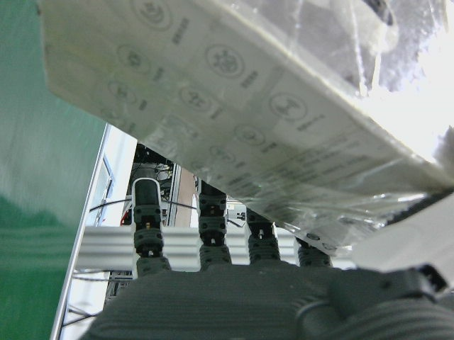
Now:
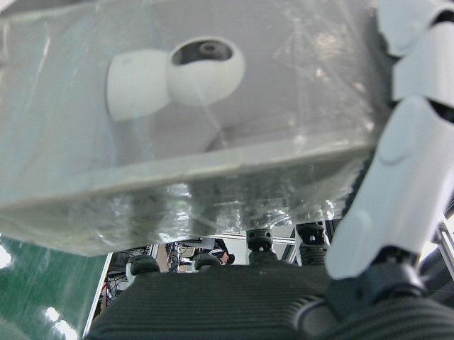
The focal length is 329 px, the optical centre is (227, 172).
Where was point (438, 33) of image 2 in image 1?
out of view
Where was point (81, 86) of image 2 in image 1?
out of view
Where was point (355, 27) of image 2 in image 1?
out of view
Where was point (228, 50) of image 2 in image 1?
out of view
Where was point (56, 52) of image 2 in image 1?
out of view
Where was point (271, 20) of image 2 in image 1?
out of view
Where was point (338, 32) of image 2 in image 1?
out of view
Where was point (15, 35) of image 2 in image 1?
out of view
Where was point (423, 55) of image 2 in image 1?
out of view
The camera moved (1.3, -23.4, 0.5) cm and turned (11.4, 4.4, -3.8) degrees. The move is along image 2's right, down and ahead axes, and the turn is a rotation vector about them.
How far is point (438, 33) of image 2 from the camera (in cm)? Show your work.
In image 1: out of view, so can't triangulate
Depth: about 8.6 cm
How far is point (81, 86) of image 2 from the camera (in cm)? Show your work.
In image 1: out of view, so can't triangulate
Depth: about 13.6 cm
